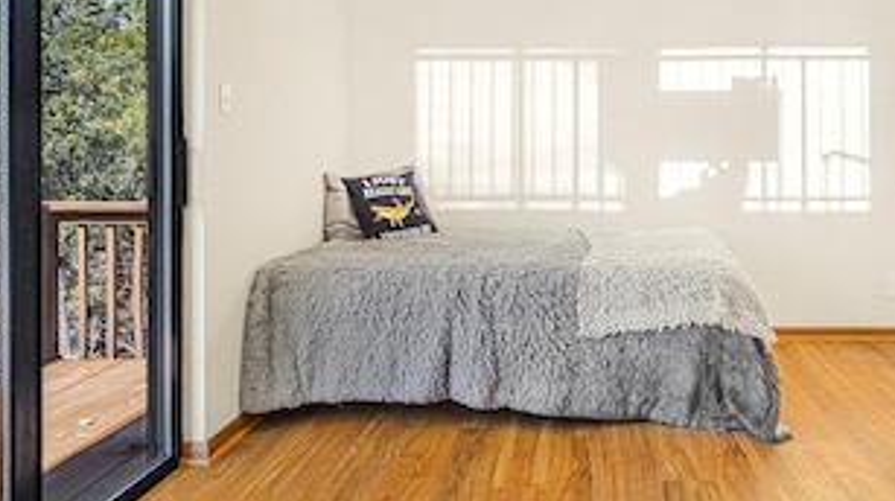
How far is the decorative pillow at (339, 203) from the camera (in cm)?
494.3
